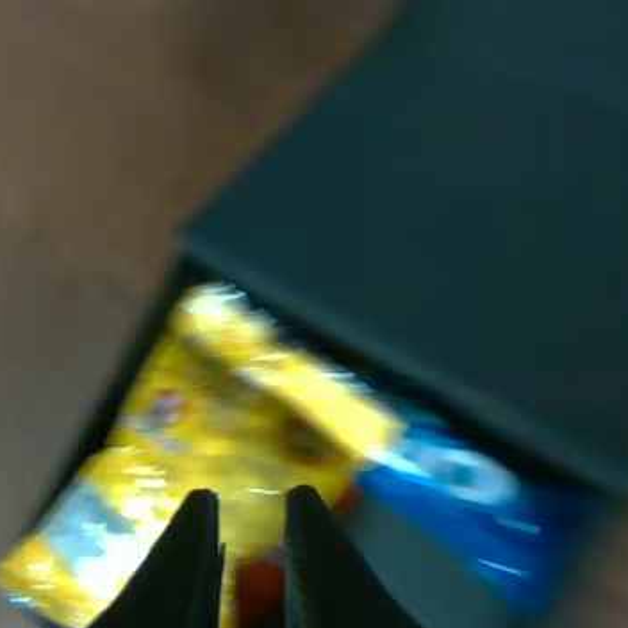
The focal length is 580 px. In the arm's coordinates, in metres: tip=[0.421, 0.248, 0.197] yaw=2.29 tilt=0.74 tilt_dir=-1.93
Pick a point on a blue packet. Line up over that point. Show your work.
Blue packet: pixel (505, 518)
Where the gripper would land: (399, 478)
Error right in the image ~ 0.039 m
Error up in the image ~ -0.014 m
Image right, in the arm's axes = (cos(yaw), sin(yaw)) = (cos(2.29), sin(2.29)) = (-0.659, 0.752)
Image up, in the arm's axes = (-sin(yaw), cos(yaw)) = (-0.752, -0.659)
Move = error right * image right + error up * image up = 0.039 * (-0.659, 0.752) + (-0.014) * (-0.752, -0.659) = (-0.015, 0.039) m
Target = tip + move = (0.421, 0.248) + (-0.015, 0.039) = (0.406, 0.287) m
Distance to move = sqrt((-0.015)**2 + 0.039**2) = 0.042 m
Already lined up (within 0.02 m)? 0.042 >= 0.02, so no
